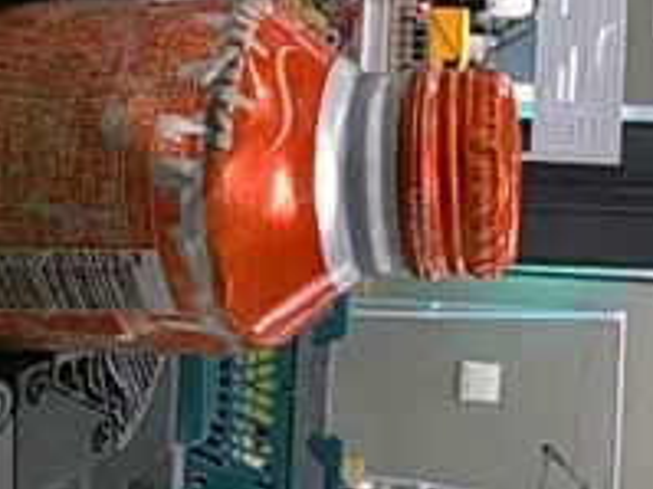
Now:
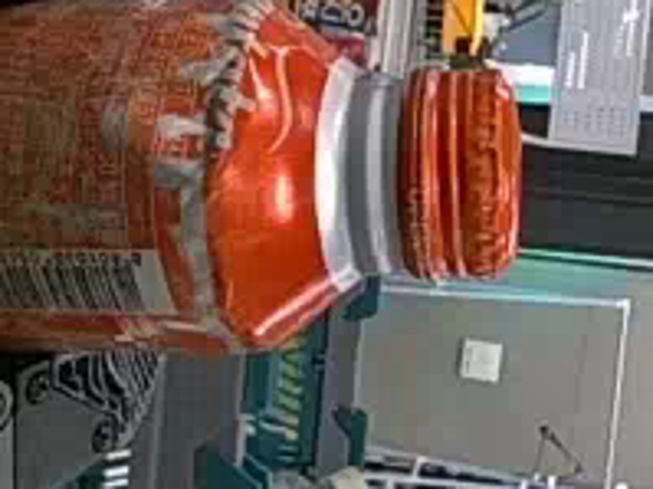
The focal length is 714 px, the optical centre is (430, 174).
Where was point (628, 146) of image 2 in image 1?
[613, 155]
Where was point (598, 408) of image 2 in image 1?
[601, 424]
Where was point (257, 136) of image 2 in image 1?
moved
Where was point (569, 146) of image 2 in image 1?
[554, 158]
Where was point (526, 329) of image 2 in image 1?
[525, 348]
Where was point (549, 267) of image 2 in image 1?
[543, 283]
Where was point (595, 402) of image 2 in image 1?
[597, 417]
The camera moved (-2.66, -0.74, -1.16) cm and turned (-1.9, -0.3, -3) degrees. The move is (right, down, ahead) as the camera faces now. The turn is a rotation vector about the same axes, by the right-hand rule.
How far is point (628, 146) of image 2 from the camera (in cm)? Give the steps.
Same point in image 1: (613, 155)
Lens distortion: small
With the camera's turn undone = (613, 155) rotated by (1.9, 0.3, 3) degrees = (619, 141)
Parallax in x = 619 - 628 = -9 px, too small to triangulate
Depth by eye: about 157.1 cm
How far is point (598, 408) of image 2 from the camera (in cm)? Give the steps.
Same point in image 1: (601, 424)
Lens distortion: small
With the camera's turn undone = (601, 424) rotated by (1.9, 0.3, 3) degrees = (590, 407)
Parallax in x = 590 - 598 = -8 px, too small to triangulate
Depth by eye: about 231.3 cm
